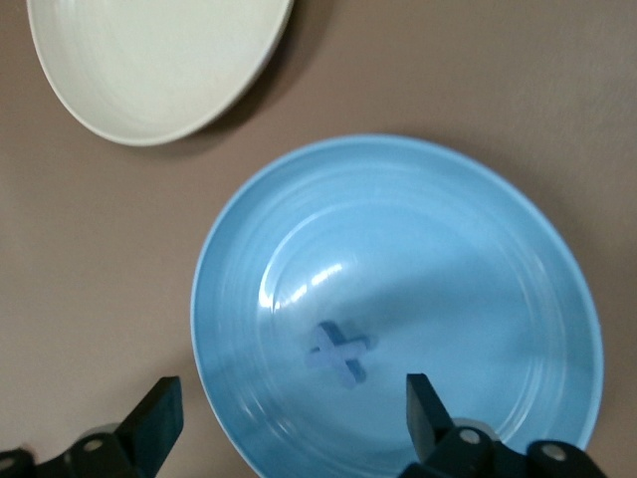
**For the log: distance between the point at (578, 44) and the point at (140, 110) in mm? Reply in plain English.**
Going straight from the point at (578, 44) to the point at (140, 110) covers 248 mm.

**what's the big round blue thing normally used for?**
serving or eating food

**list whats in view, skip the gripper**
blue plate, blue X-shaped piece, white dish, brown surface

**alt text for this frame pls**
A robot gripper over a blue plate holding a small X-shaped piece, with a pale dish nearby.

